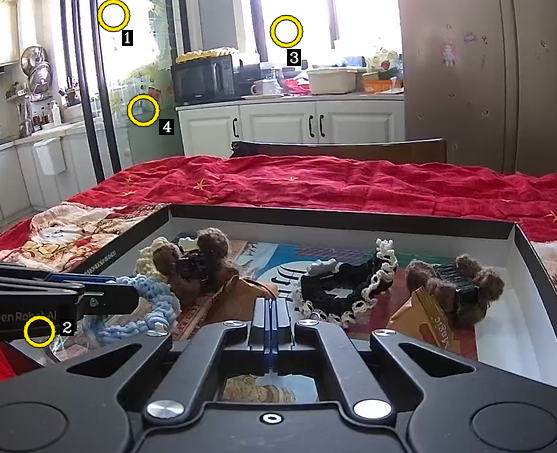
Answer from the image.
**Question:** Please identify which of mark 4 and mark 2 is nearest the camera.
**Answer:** Mark 2.

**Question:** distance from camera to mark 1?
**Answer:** 1.63 m.

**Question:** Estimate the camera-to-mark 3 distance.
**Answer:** 2.05 m.

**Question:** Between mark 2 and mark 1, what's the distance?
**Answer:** 2.16 m.

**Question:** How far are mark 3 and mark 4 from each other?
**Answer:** 1.04 m.

